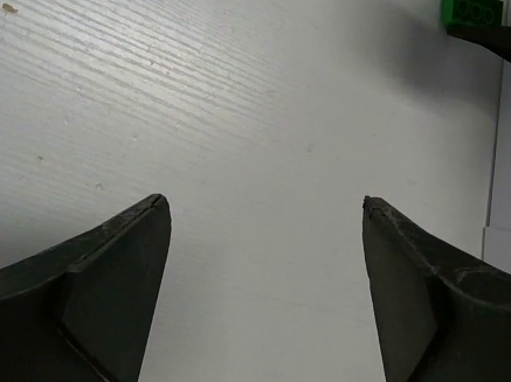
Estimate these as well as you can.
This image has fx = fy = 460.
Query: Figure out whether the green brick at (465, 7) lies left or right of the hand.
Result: Right.
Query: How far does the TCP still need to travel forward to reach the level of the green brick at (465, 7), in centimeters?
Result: 25.6 centimeters.
